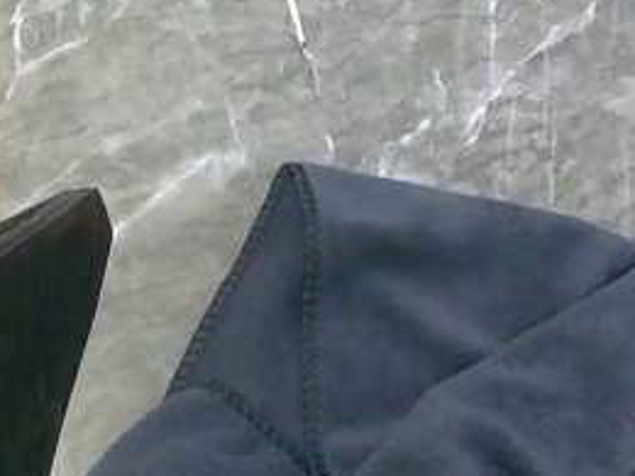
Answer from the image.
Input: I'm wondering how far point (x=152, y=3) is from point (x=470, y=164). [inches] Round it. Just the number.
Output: 6
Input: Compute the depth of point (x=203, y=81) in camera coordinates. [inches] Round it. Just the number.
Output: 15
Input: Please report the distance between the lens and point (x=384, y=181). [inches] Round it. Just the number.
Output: 14
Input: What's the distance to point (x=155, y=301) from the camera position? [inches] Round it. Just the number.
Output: 14
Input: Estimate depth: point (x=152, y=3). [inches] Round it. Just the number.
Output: 15
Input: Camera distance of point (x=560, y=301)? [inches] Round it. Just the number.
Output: 14
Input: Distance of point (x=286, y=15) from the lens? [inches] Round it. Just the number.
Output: 16
